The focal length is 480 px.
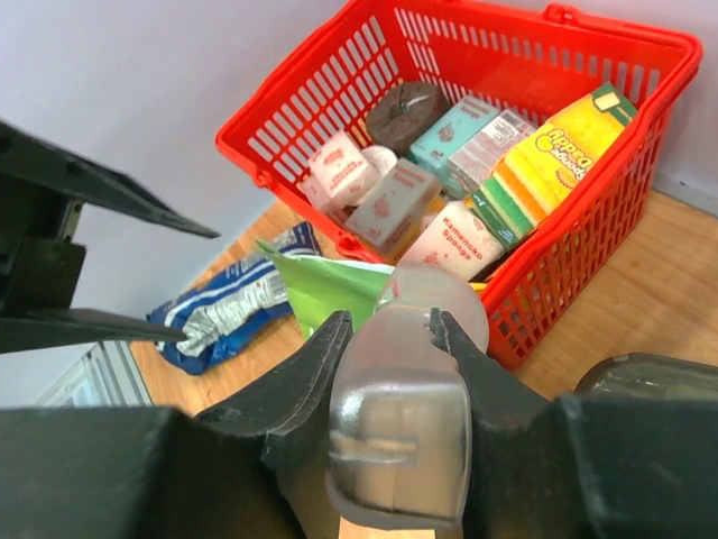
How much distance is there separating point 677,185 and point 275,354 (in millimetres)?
588

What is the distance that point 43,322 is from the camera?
24.9cm

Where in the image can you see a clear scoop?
[399, 427]

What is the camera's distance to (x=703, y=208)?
0.547 metres

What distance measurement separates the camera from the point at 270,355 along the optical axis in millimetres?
725

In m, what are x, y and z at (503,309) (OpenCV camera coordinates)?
(0.120, 0.033, 0.392)

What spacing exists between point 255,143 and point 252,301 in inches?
8.75

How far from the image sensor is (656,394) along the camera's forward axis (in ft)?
1.341

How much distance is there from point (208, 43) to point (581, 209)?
0.631 metres

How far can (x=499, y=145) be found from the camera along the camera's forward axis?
579 mm

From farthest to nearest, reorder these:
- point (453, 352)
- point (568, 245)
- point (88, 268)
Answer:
1. point (88, 268)
2. point (568, 245)
3. point (453, 352)

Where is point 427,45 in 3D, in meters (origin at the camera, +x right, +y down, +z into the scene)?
(0.095, -0.305, 0.649)

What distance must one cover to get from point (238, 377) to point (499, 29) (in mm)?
584

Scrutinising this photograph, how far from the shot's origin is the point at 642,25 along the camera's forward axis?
0.402m

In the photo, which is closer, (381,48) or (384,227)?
(384,227)

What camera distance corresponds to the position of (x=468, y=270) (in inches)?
18.91

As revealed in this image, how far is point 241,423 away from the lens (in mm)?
68
